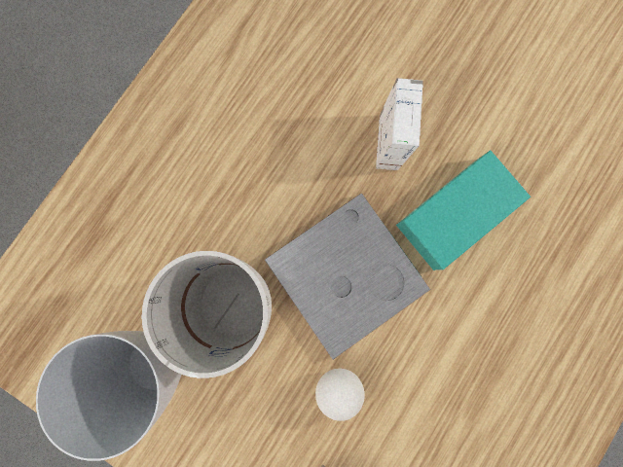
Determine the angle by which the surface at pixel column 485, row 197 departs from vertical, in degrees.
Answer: About 90°
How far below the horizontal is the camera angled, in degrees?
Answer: About 84°
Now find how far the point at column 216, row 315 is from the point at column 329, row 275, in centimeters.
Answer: About 10.4 centimetres
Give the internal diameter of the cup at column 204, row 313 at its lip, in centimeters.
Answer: About 7.1 centimetres
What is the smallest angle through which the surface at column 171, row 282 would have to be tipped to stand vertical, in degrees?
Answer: About 2°
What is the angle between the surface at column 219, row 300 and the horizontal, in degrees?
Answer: About 0°
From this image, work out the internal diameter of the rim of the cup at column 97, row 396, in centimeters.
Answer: About 7.3 centimetres
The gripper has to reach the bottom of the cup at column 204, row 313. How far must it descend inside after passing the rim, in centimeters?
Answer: About 10.4 centimetres
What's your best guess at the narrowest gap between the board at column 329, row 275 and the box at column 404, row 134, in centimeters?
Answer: About 2.9 centimetres
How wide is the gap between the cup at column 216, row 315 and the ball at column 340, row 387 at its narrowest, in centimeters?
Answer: About 6.2 centimetres
